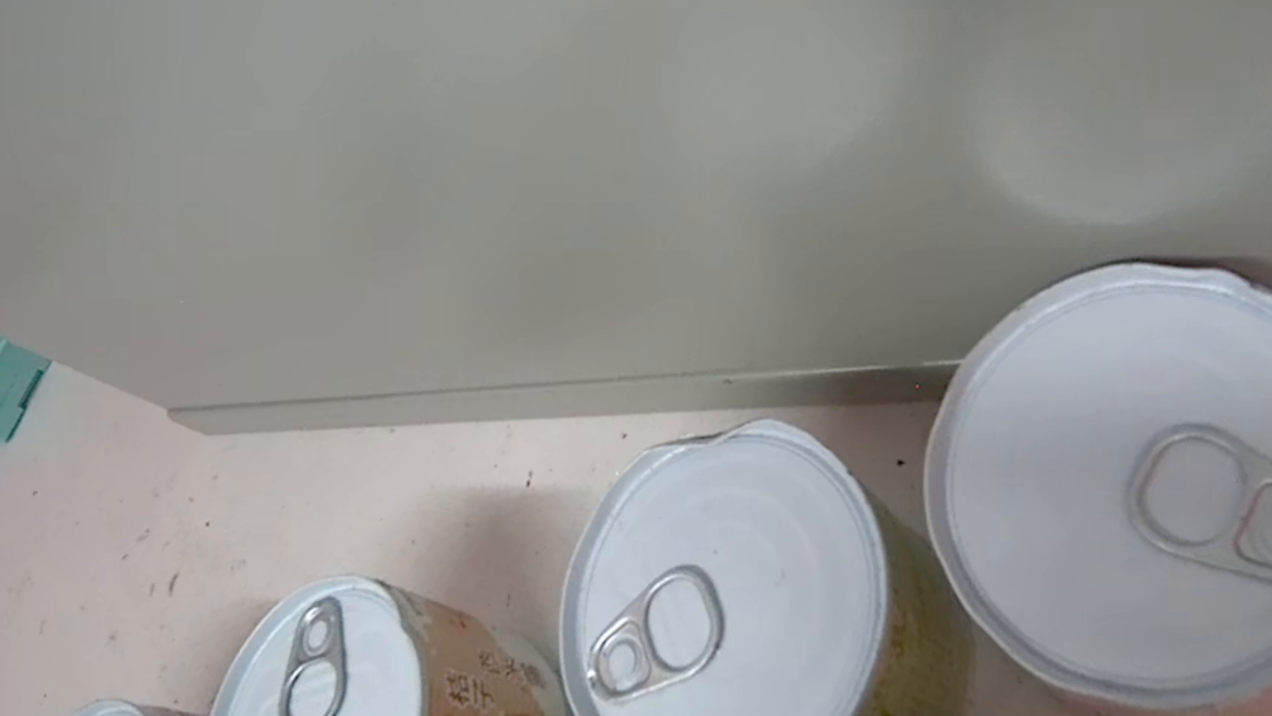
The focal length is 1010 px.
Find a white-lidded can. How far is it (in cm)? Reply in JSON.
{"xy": [1165, 468], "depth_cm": 17.4}
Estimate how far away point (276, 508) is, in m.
0.39
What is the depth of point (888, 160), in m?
0.18
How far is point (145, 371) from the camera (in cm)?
36.6
